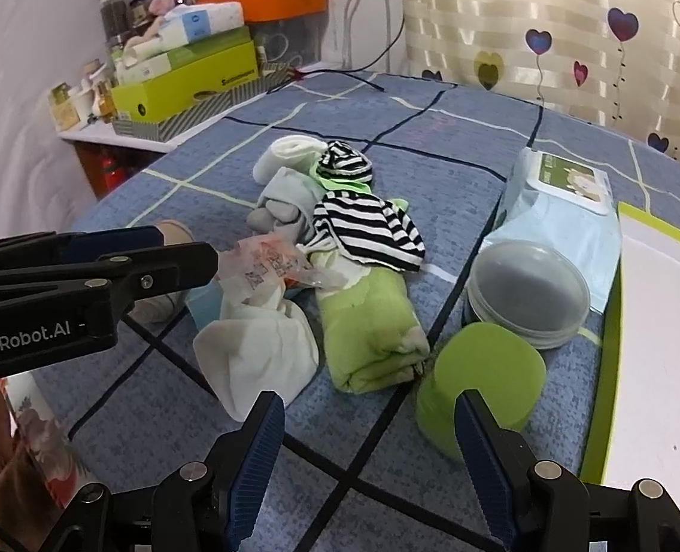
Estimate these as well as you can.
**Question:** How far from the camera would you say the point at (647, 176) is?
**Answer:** 37.1 centimetres

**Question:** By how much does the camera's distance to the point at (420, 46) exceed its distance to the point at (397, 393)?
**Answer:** 37.9 centimetres

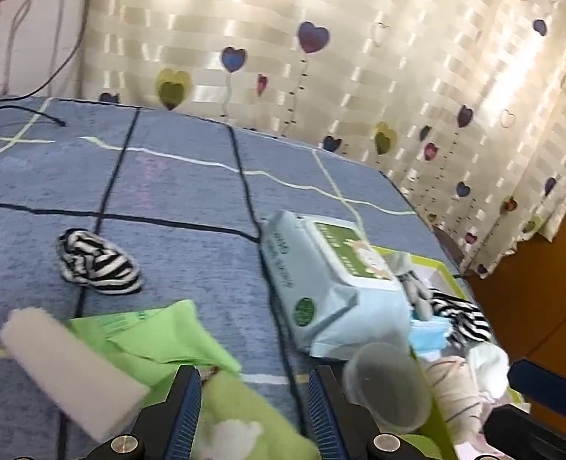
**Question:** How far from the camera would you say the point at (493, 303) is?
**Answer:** 104.2 centimetres

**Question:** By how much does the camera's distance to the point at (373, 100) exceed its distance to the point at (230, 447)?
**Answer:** 55.0 centimetres

